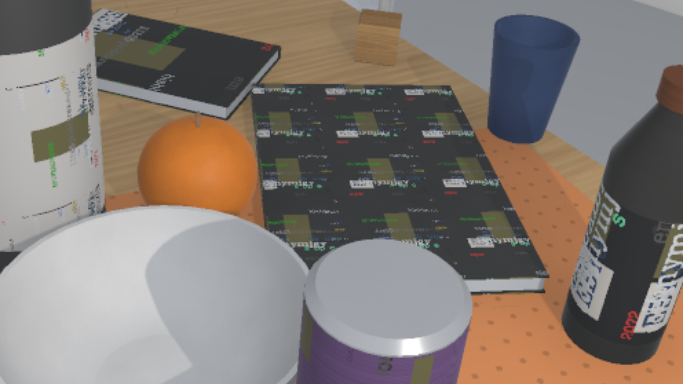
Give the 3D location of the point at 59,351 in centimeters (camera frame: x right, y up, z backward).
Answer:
(-14.3, -8.1, -44.0)

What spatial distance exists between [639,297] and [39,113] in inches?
12.67

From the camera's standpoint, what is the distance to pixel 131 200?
0.57 m

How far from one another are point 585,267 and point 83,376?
271mm

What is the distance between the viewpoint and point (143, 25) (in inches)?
30.11

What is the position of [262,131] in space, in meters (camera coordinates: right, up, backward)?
(-0.058, 0.045, -0.630)

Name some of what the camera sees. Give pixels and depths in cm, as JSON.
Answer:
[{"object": "book", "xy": [178, 64], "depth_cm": 70.9}, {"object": "bowl", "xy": [146, 332], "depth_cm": 46.6}, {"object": "can", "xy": [376, 366], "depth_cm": 31.4}, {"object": "cup", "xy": [528, 75], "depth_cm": 63.2}]

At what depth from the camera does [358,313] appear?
0.32 m

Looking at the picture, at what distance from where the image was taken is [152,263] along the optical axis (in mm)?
479

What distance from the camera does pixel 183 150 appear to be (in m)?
0.51

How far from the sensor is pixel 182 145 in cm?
50.9

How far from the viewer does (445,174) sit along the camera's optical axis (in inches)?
23.80

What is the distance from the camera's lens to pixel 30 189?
0.44 meters
